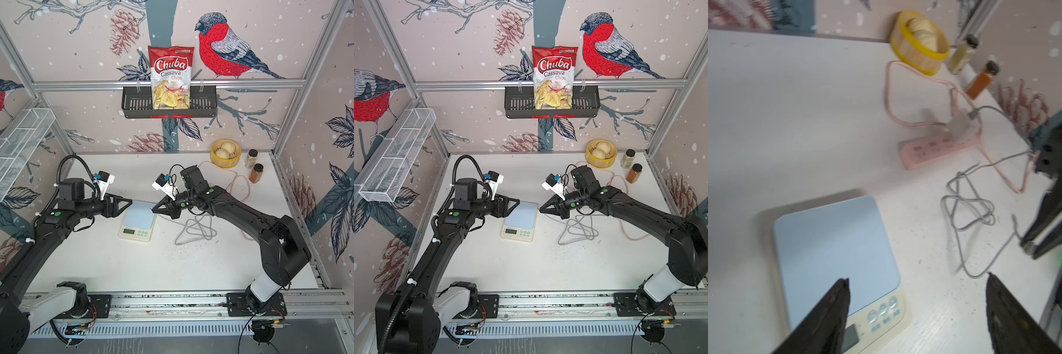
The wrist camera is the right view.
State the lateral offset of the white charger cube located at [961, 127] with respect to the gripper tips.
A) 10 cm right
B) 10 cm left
A
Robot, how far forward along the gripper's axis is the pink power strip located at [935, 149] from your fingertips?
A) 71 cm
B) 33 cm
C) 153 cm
B
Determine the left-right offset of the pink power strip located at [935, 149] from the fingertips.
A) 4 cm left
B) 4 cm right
B
